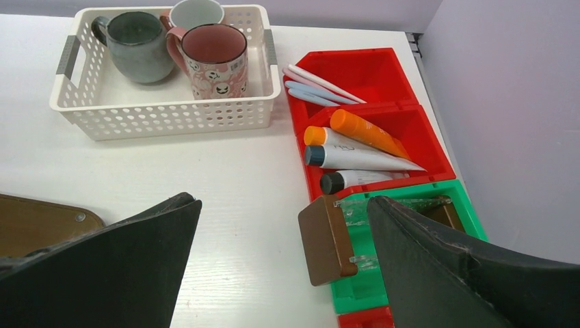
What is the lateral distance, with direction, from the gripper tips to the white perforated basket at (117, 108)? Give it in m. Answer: 0.216 m to the left
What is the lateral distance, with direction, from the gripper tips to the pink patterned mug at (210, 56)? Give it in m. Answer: 0.102 m to the left
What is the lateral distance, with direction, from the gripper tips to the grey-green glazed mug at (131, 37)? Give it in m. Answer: 0.231 m to the left
